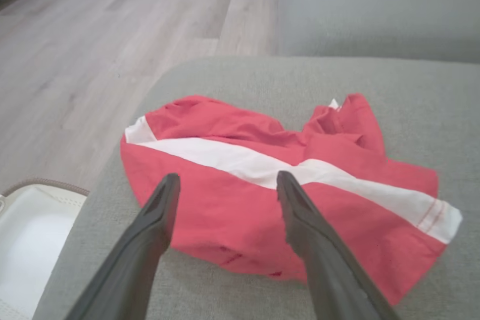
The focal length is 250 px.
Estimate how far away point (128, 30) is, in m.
1.25
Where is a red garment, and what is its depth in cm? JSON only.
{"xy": [217, 117], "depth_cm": 22.9}
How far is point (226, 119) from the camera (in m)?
0.22
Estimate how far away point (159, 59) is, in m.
1.06
